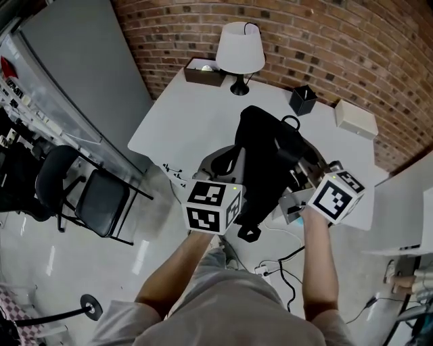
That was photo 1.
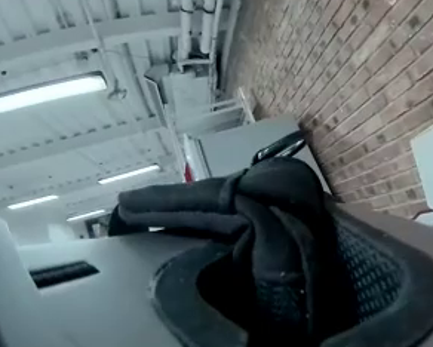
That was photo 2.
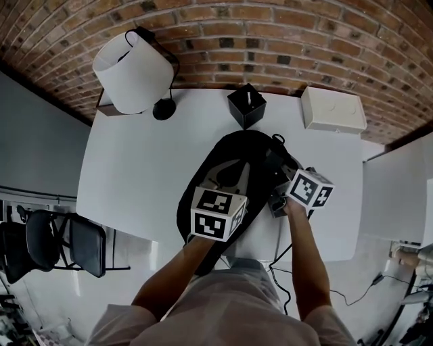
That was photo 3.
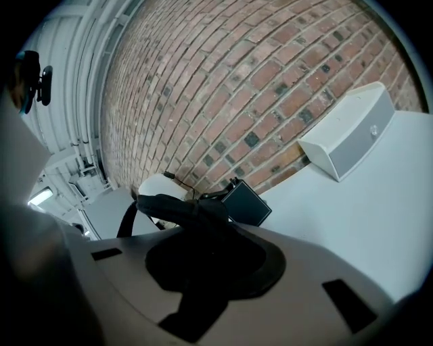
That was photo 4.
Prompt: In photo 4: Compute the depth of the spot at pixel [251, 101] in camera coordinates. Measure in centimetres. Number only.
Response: 26.8

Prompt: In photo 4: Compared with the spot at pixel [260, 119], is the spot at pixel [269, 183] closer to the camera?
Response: no

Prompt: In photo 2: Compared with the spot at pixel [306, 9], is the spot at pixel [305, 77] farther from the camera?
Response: yes

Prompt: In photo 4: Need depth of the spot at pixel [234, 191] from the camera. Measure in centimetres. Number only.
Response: 22.7

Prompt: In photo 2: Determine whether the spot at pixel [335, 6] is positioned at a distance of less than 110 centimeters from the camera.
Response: yes

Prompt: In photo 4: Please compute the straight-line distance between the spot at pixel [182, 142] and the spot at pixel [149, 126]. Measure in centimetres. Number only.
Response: 25.5

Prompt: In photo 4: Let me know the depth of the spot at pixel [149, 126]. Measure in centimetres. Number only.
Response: 47.5

